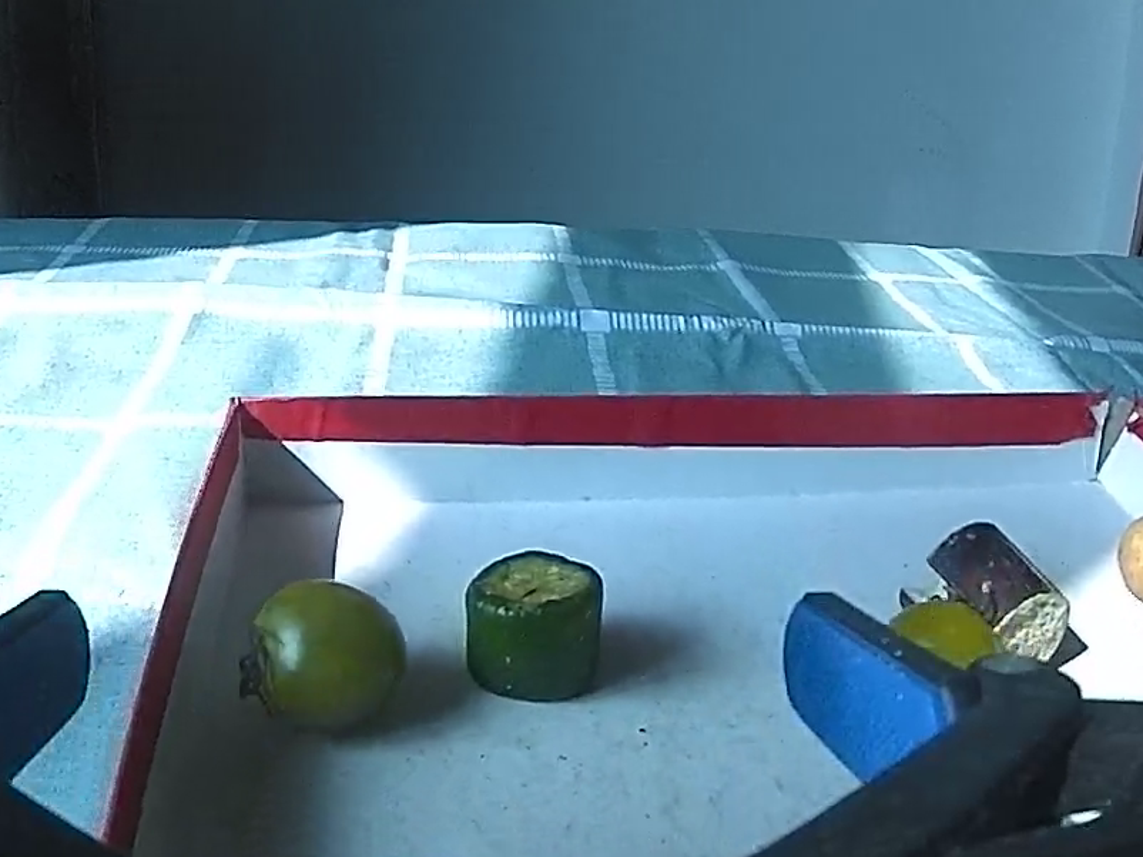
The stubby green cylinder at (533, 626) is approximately 0.03m in width.
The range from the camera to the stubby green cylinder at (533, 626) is 0.24m.
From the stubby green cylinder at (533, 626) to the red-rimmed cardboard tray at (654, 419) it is 0.11m.
